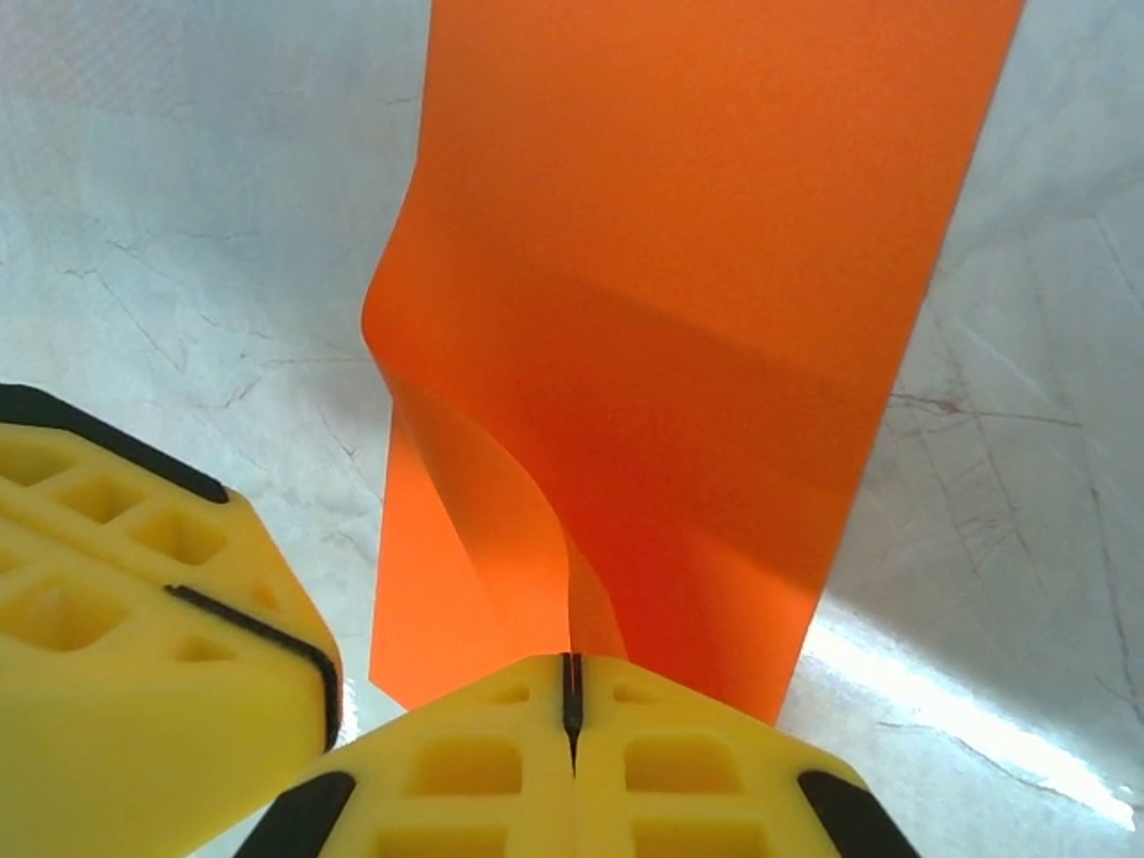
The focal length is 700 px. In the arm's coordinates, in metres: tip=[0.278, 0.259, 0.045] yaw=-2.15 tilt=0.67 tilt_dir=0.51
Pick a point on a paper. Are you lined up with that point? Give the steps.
Paper: pixel (715, 269)
Going straight down, the gripper lands at: (691, 604)
Gap right in the picture ≈ 0.004 m
Gap up in the picture ≈ 0.056 m
Picture right, in the arm's axes = (cos(yaw), sin(yaw)) = (cos(-2.15), sin(-2.15)) = (-0.547, -0.837)
Picture up, in the arm's axes = (-sin(yaw), cos(yaw)) = (0.837, -0.547)
Move = gap right × picture right + gap up × picture up = 0.004 × (-0.547, -0.837) + 0.056 × (0.837, -0.547) = (0.045, -0.034) m
Goal = tip + move = (0.278, 0.259) + (0.045, -0.034) = (0.323, 0.225) m
Distance to move = √(0.045² + (-0.034)²) = 0.056 m
Lined up (within 0.02 m)? 0.056 ≥ 0.02, so no
